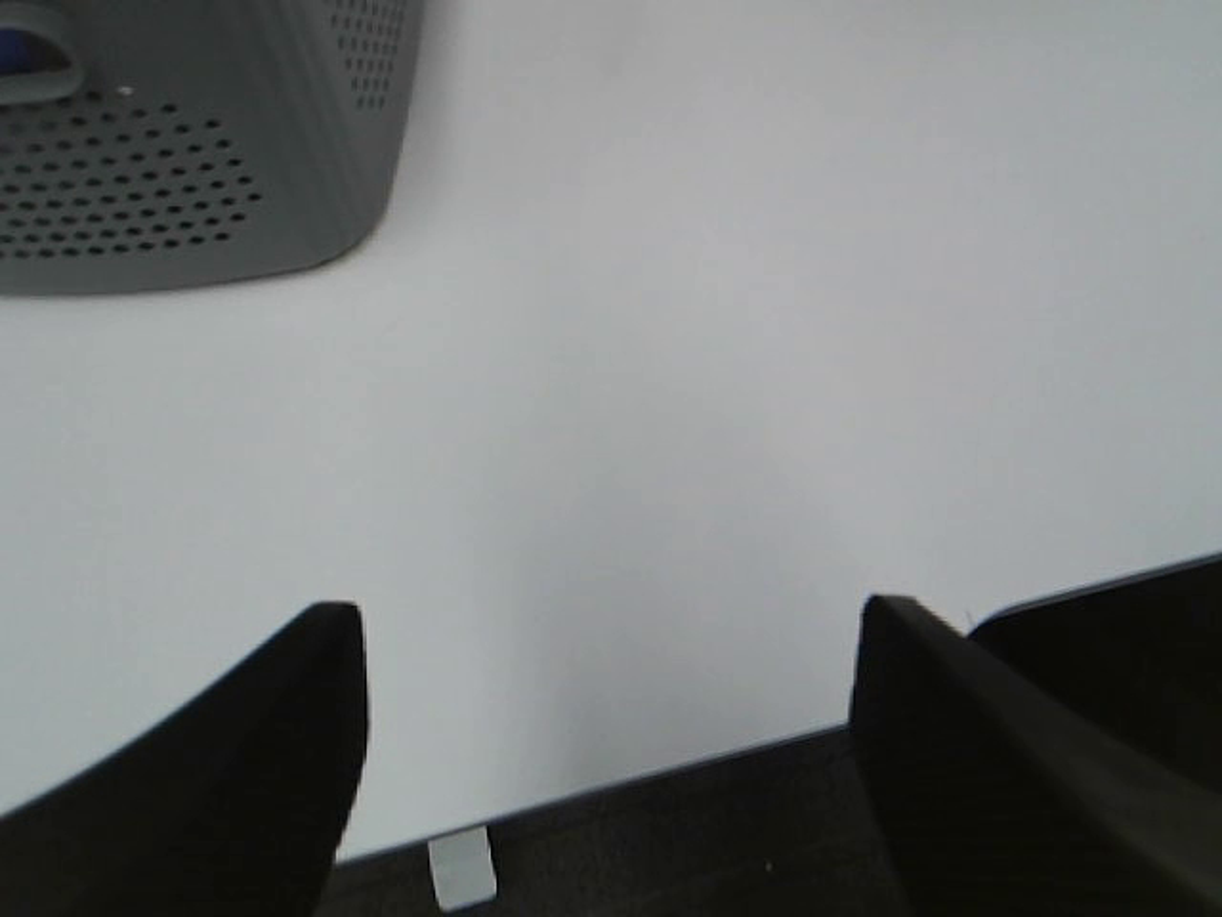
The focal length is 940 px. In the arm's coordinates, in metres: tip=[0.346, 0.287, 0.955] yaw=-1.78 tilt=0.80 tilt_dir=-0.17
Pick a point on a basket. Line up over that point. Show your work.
Basket: at (191, 151)
Where the gripper would land: (620, 787)
Offset right in the picture: about -0.156 m
Offset up in the picture: about 0.211 m
Picture right, in the arm's axes = (cos(yaw), sin(yaw)) = (cos(-1.78), sin(-1.78)) = (-0.208, -0.978)
Picture up, in the arm's axes = (-sin(yaw), cos(yaw)) = (0.978, -0.208)
Move = offset right * picture right + offset up * picture up = -0.156 * (-0.208, -0.978) + 0.211 * (0.978, -0.208) = (0.239, 0.109) m
Target = tip + move = (0.346, 0.287) + (0.239, 0.109) = (0.585, 0.396) m
Distance to move = sqrt(0.239^2 + 0.109^2) = 0.263 m
Lined up before moving (within 0.02 m)? 0.263 >= 0.02, so no
